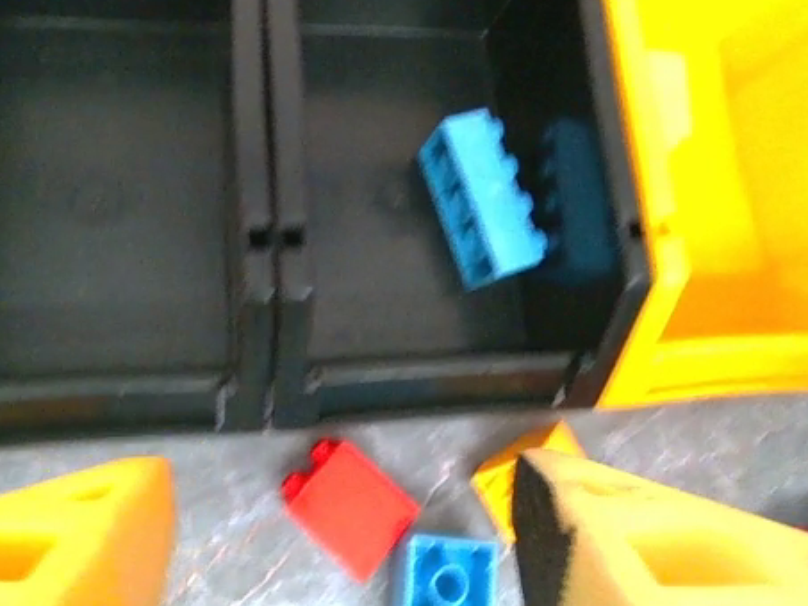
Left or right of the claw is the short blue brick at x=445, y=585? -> Right.
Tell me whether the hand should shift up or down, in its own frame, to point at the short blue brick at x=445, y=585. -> Down.
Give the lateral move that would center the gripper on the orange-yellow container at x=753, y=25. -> 188 millimeters right.
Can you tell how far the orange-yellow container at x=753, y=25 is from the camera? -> About 315 millimeters.
